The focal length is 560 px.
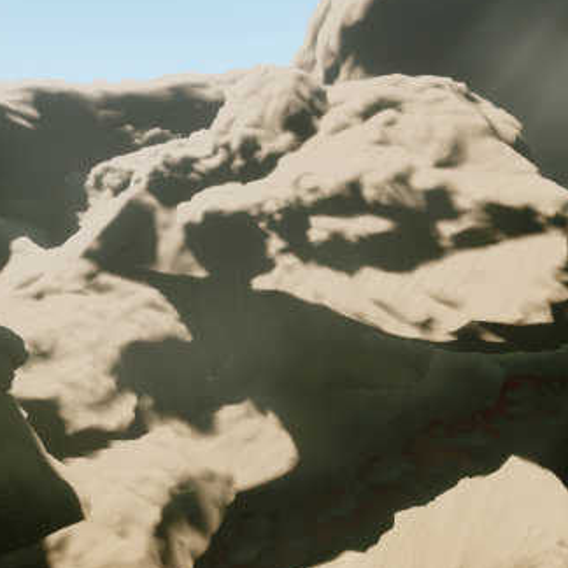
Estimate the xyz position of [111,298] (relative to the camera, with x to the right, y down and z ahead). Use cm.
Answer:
(-1255, 120, 3973)

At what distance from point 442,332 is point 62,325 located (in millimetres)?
23188

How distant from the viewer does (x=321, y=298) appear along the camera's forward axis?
35.1 meters

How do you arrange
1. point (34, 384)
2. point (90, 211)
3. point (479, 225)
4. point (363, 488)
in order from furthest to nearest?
point (90, 211) → point (363, 488) → point (479, 225) → point (34, 384)

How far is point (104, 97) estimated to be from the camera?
72737 millimetres

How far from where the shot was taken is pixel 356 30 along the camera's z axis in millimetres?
85730

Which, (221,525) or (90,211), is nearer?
(221,525)

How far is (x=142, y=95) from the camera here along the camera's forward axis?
7641 centimetres

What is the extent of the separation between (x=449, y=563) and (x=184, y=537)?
12.7 metres

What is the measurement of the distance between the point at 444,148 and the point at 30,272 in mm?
29444

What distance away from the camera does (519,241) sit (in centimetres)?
3215

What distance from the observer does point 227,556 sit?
28.9 meters

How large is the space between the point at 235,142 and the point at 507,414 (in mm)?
33163

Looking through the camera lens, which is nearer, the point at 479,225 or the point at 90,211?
the point at 479,225

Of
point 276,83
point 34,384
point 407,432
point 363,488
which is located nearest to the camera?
point 34,384

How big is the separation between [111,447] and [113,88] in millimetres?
58238

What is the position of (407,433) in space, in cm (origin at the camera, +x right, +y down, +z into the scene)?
(941, 1175, 4312)

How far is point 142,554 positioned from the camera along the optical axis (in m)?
23.0

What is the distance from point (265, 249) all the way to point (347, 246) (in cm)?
680

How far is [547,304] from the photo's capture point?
94.2 feet

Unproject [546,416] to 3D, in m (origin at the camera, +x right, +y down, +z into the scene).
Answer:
(23.35, 12.22, 51.61)

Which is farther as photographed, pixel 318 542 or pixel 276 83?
pixel 276 83

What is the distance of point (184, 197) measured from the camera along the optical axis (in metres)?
46.9
